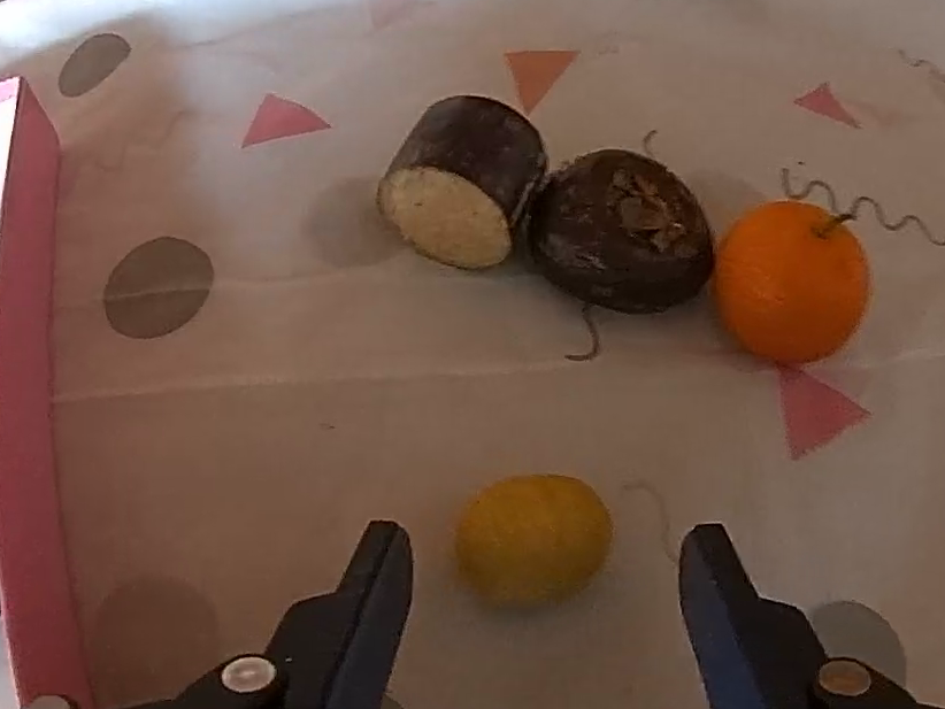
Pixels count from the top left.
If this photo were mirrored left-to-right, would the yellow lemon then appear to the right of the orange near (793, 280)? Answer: yes
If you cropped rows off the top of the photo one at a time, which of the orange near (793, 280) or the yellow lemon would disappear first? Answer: the orange
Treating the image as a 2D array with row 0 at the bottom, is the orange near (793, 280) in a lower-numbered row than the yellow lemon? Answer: no
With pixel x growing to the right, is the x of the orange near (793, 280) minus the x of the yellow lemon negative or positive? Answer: positive
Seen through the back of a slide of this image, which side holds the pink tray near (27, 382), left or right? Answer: right
